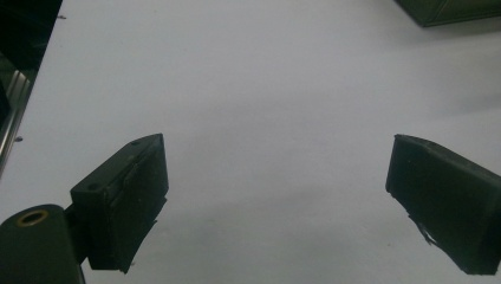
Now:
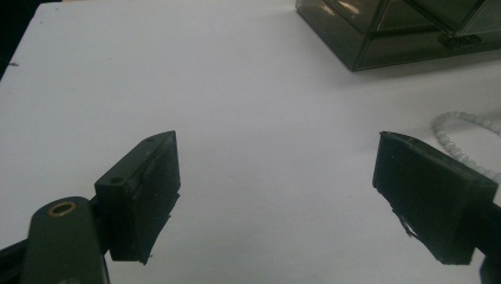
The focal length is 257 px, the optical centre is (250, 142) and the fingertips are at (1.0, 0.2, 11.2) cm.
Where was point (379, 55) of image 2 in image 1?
[459, 7]
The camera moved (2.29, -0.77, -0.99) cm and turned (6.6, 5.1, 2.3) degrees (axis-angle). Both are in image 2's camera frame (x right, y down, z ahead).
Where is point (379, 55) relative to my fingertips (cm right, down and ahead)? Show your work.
In image 1: (459, 7)
Lens distortion: small
Corrected for the turn = (459, 7) rotated by (-6.6, -5.1, -2.3) degrees = (410, 43)
Shift in x = 410 - 379 = 31 px
Pixels from centre = 410 - 250 = 160 px
Depth = (focal length * move right - pixels from centre * move ahead) / shift = (257 * 2.29 - 160 * (-0.99)) / 31 = (588.53 - (-158.4)) / 31 = 746.93 / 31 = 24.1 cm
Right of the camera = (x - centre x) * depth / focal length = (379 - 250) * 24.1 / 257 = 12.1 cm
Down from the camera = (y - centre y) * depth / focal length = (55 - 142) * 24.1 / 257 = -8.2 cm
Offset = (right, down, depth) - fingertips = (12.1, -8.2, 24.1) - (1.0, 0.2, 11.2) = (11.1, -8.4, 12.9) cm
Is that point where the fingertips would close? no
